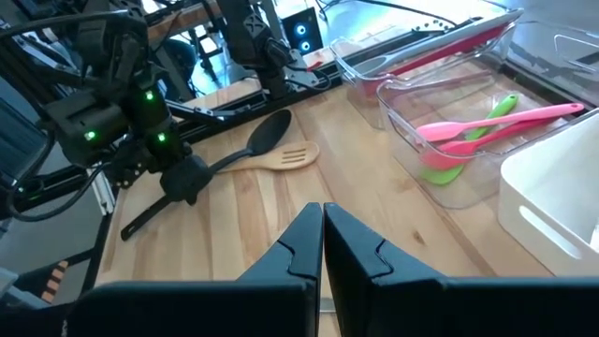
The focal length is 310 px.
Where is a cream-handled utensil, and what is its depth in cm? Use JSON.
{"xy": [292, 155], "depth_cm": 51.2}
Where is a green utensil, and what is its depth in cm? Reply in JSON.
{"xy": [437, 177], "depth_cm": 40.0}
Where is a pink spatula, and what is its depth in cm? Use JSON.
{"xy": [435, 131], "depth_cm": 44.9}
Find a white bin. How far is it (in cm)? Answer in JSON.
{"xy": [547, 233], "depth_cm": 26.7}
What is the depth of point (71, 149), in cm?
34.3
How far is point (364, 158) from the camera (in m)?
0.467
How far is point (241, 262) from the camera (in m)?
0.401
